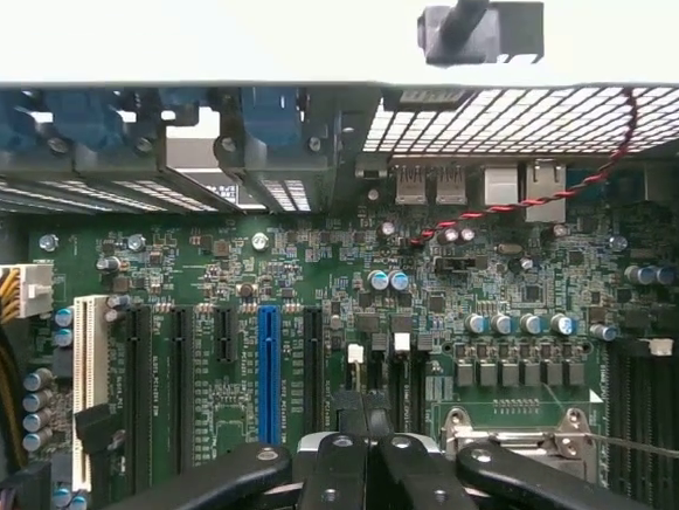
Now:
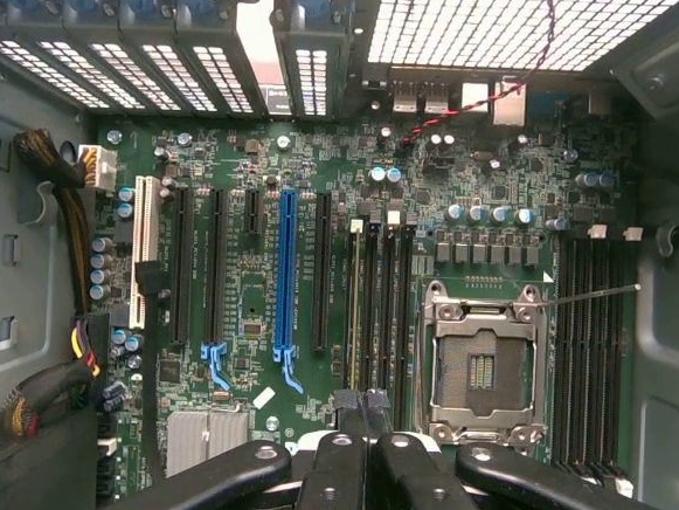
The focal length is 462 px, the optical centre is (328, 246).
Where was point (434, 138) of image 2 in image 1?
[448, 234]
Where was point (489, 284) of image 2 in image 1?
[522, 409]
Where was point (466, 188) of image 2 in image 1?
[490, 290]
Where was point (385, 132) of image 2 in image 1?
[386, 229]
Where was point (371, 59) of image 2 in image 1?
[366, 149]
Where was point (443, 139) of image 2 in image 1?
[460, 235]
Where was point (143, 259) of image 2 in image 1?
[87, 402]
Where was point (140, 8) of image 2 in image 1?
[18, 144]
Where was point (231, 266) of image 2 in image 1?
[202, 398]
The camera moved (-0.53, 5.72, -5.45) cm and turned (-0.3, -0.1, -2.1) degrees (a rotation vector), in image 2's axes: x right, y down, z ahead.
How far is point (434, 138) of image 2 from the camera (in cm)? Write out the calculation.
Match in image 1: (448, 234)
Lens distortion: small
Corrected for the turn = (448, 234) rotated by (0.3, 0.1, 2.1) degrees = (449, 236)
Parallax in y = 236 - 138 = 98 px
Pixels from centre = 236 - 246 = -10 px
Depth = (focal length · move down - pixels from centre · move ahead) / parallax = (462 · 5.72 - (-10) · (-5.45)) / 98 = (2642.64 - 54.5) / 98 = 2588.14 / 98 = 26.4 cm
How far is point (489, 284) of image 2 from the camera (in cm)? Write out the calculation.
Match in image 1: (522, 409)
Lens distortion: small
Corrected for the turn = (522, 409) rotated by (0.3, 0.1, 2.1) degrees = (517, 413)
Parallax in y = 413 - 284 = 129 px
Pixels from centre = 413 - 246 = 167 px
Depth = (focal length · move down - pixels from centre · move ahead) / parallax = (462 · 5.72 - 167 · (-5.45)) / 129 = (2642.64 - (-910.15)) / 129 = 3552.79 / 129 = 27.5 cm
